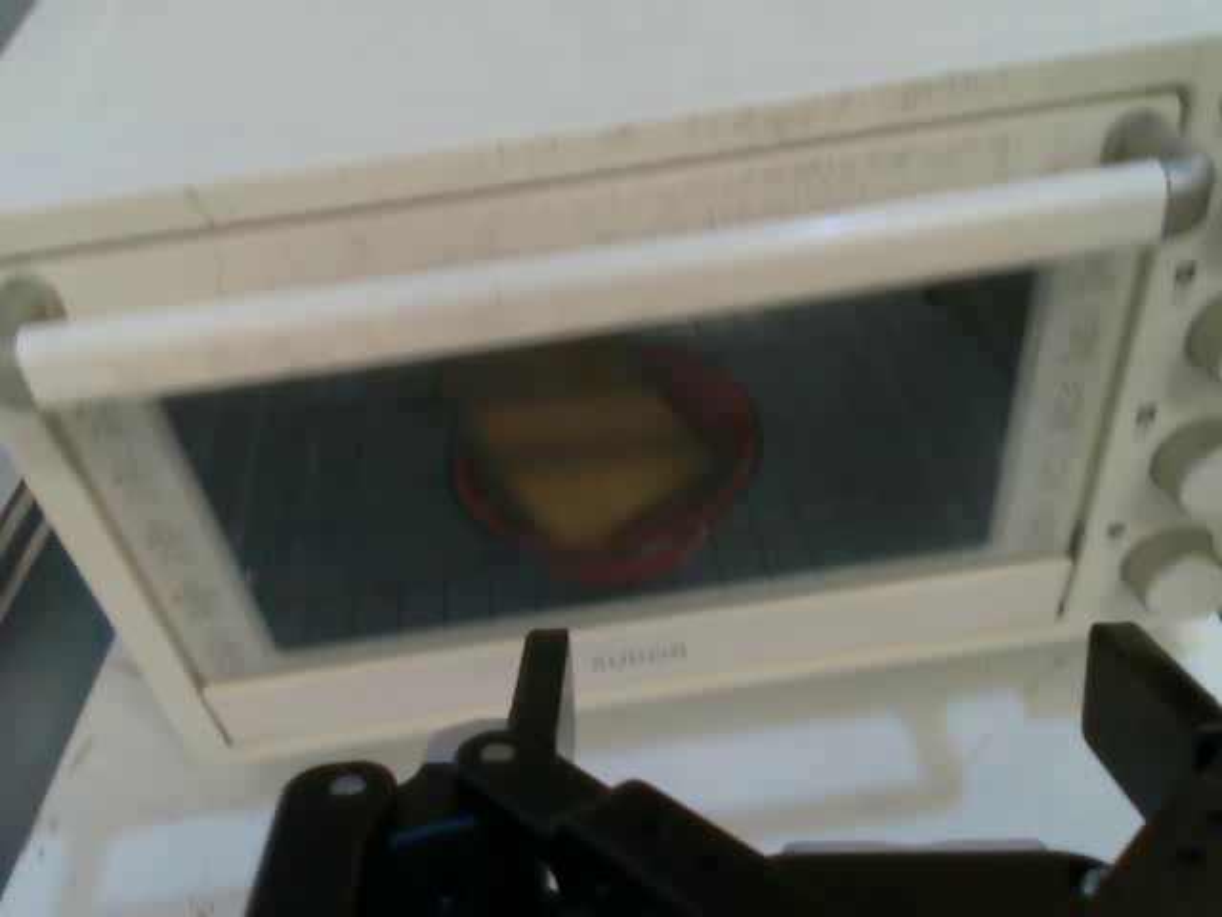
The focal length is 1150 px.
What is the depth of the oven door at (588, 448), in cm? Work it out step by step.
Physical size ≈ 38.8 cm
Edges: (64, 538), (1118, 358)
Size in the image = √((1118 - 64)² + (538 - 358)²) = 1069 px
Depth = focal length × physical size / size in the image = 1150 × 38.8 / 1069 = 41.7 cm
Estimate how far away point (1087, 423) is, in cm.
44.5
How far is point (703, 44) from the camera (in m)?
0.394
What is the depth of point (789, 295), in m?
0.346
